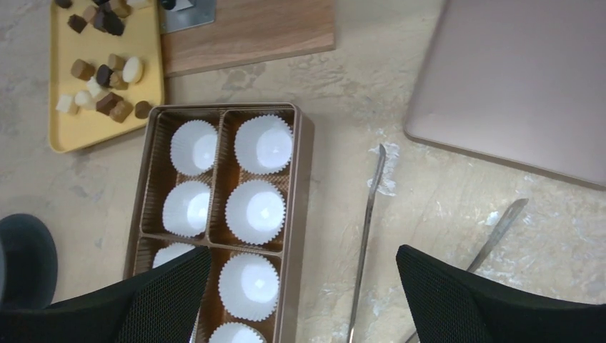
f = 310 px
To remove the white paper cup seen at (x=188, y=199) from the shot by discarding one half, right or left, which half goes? left
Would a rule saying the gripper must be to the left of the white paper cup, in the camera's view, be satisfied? no
